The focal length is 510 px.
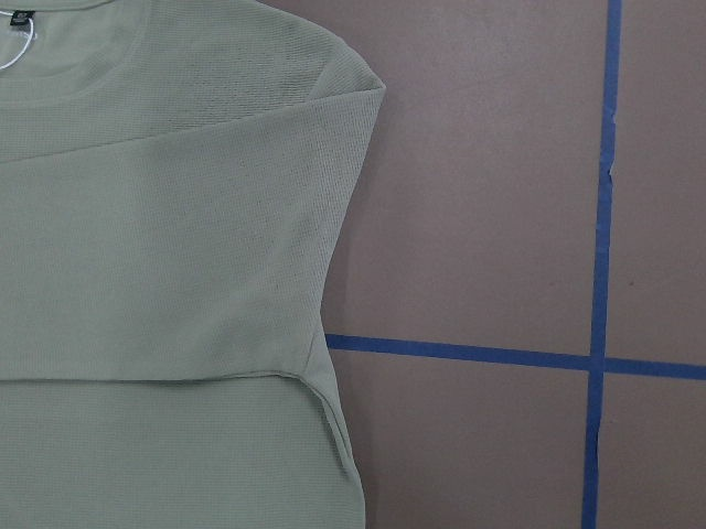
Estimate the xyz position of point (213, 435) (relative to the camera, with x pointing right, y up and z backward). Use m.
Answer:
(-0.094, -0.116, -0.340)

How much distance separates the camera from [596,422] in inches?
13.49

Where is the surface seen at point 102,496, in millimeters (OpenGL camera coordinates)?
(-167, -155, -337)

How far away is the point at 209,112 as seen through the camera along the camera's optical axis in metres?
0.364

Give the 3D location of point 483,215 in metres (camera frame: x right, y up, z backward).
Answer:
(0.090, 0.033, -0.356)

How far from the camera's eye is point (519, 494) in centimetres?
33.9

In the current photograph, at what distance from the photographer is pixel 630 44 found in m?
0.366

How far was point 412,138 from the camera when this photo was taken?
14.26 inches

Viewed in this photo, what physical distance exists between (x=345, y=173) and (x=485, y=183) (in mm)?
99

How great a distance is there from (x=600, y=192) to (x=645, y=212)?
34 millimetres

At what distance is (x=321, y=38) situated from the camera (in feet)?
1.200

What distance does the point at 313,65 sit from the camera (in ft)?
1.204

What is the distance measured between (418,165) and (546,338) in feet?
0.487

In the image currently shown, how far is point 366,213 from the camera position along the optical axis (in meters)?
0.358

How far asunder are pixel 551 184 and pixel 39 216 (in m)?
0.359

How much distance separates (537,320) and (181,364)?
0.800 feet

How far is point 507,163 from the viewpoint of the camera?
359 mm

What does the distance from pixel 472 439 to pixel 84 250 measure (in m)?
0.296
